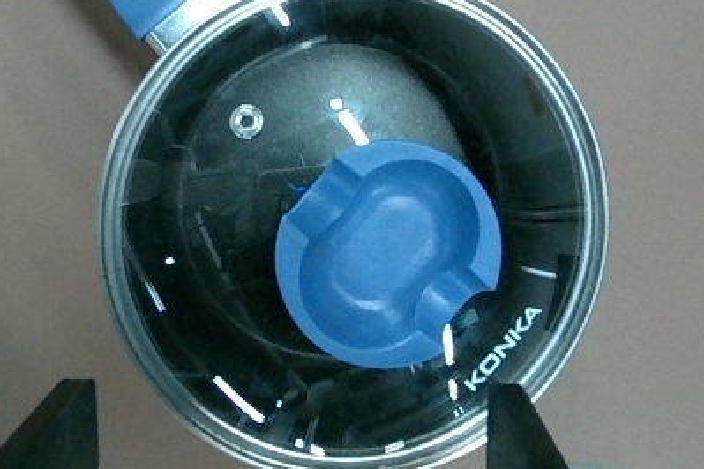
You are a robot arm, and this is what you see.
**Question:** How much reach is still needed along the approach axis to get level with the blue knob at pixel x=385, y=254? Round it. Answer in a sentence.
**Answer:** Along the tool axis, the blue knob at pixel x=385, y=254 sits beyond the tool tip by 1 inch.

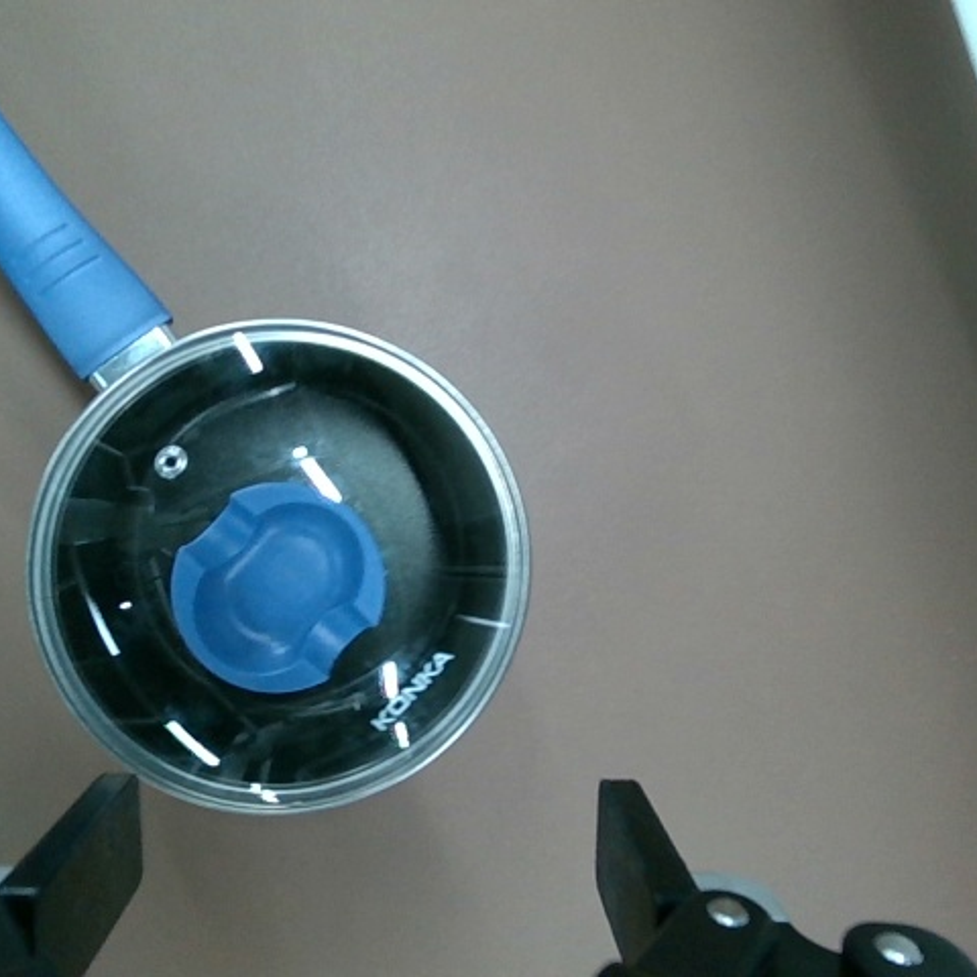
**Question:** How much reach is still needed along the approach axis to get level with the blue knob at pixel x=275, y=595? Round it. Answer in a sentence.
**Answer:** Along the tool axis, the blue knob at pixel x=275, y=595 sits beyond the tool tip by 3 inches.

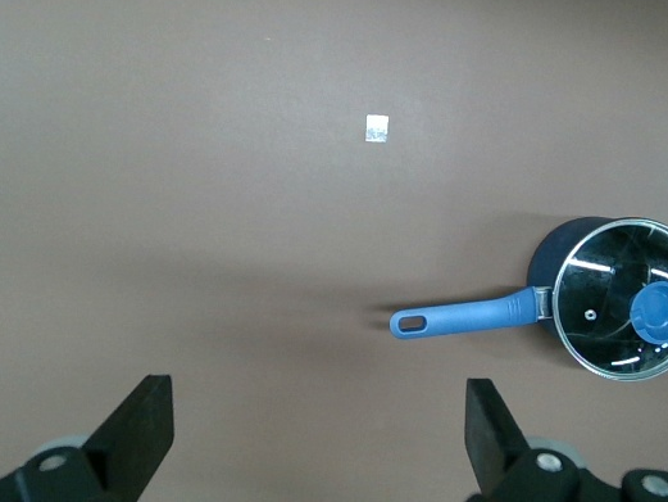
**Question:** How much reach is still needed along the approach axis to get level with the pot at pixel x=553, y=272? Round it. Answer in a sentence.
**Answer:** Along the tool axis, the pot at pixel x=553, y=272 sits beyond the tool tip by 14 inches.

